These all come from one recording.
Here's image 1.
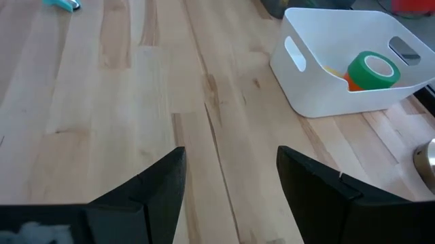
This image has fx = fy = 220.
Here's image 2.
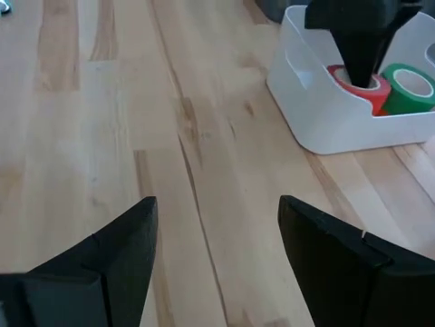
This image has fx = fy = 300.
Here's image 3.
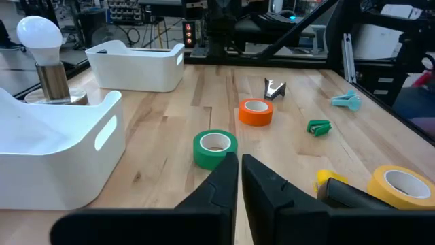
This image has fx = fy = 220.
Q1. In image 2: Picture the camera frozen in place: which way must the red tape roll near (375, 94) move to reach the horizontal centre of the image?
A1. Left.

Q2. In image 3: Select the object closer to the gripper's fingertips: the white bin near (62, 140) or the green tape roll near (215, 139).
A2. The green tape roll.

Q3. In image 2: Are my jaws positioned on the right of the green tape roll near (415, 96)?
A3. No.

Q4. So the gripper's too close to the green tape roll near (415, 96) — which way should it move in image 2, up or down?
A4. Down.

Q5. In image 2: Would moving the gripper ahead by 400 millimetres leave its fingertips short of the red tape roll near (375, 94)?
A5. No.

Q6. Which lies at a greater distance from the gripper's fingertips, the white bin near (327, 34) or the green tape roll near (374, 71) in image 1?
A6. The white bin.

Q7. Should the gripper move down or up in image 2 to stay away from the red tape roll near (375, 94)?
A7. Down.

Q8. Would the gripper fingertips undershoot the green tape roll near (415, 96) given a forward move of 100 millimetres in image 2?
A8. Yes.

